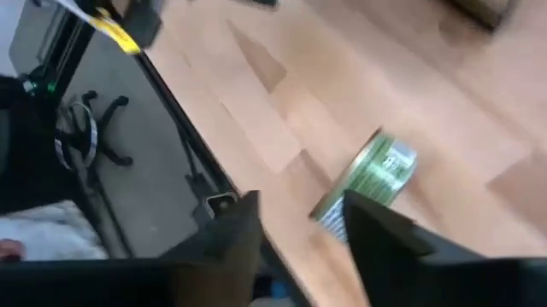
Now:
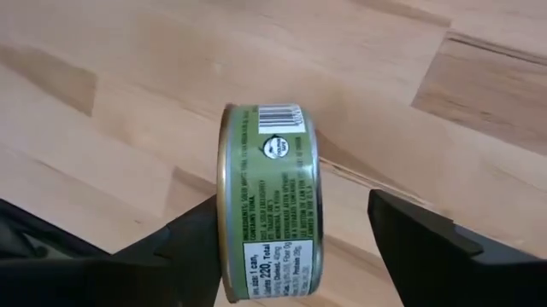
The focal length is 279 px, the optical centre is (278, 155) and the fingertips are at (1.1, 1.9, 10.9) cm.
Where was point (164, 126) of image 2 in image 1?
[312, 121]
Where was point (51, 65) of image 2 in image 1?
[260, 51]
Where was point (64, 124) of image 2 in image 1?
[250, 89]
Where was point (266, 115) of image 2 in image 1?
[394, 144]
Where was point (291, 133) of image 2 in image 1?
[402, 162]
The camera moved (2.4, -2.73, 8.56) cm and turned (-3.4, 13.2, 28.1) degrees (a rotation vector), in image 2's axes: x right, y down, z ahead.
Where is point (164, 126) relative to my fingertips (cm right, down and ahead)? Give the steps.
Same point in image 1: (312, 121)
Lens distortion: small
With the camera's turn undone = (312, 121) rotated by (3.4, -13.2, -28.1) degrees = (226, 108)
Shift in x = 226 − 164 = 62 px
Pixels from centre = 226 − 278 = -52 px
Depth = (focal length × move right − pixels from centre × move ahead) ÷ shift = (279 × 2.4 − (-52) × 8.56) ÷ 62 = (669.6 − (-445.12)) ÷ 62 = 1114.72 ÷ 62 = 18.0 cm
Right of the camera = (x − centre x) × depth ÷ focal length = (164 − 278) × 18.0 ÷ 279 = -7.4 cm
Down from the camera = (y − centre y) × depth ÷ focal length = (126 − 155) × 18.0 ÷ 279 = -1.9 cm
From the fingertips = (right, down, depth) − fingertips = (-7.4, -1.9, 18.0) − (1.1, 1.9, 10.9) = (-8.5, -3.8, 7.1) cm
If I closed now, would that point be between the fingertips? no
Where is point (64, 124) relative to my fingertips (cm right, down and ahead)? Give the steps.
Same point in image 1: (250, 89)
Lens distortion: small
With the camera's turn undone = (250, 89) rotated by (3.4, -13.2, -28.1) degrees = (149, 106)
Shift in x = 149 − 64 = 85 px
Pixels from centre = 149 − 278 = -129 px
Depth = (focal length × move right − pixels from centre × move ahead) ÷ shift = (279 × 2.4 − (-129) × 8.56) ÷ 85 = (669.6 − (-1104.24)) ÷ 85 = 1773.84 ÷ 85 = 20.9 cm
Right of the camera ≈ -16.3 cm
Down from the camera ≈ -2.4 cm
From the fingertips = (right, down, depth) − fingertips = (-16.3, -2.4, 20.9) − (1.1, 1.9, 10.9) = (-17.4, -4.3, 10.0) cm
If I closed now, would that point be between the fingertips? no
